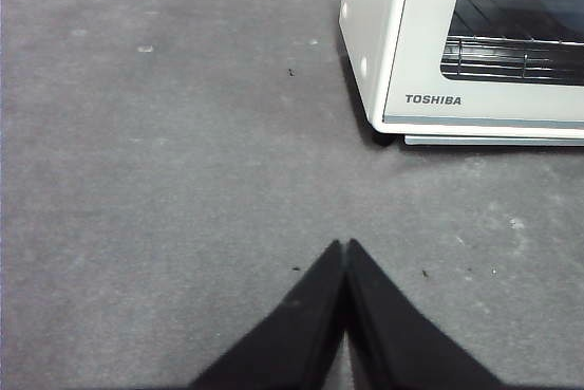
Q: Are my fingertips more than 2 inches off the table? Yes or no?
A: Yes.
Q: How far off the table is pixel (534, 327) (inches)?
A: Its height is 0.0 inches.
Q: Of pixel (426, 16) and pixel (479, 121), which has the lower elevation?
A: Pixel (479, 121) is lower.
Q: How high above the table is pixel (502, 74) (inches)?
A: Its height is 3.0 inches.
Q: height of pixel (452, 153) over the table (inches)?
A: It's 0.0 inches up.
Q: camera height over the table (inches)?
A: It's 8.3 inches up.
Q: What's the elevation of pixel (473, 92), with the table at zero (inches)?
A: Its height is 2.4 inches.
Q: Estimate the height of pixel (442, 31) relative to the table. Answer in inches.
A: Its height is 4.2 inches.
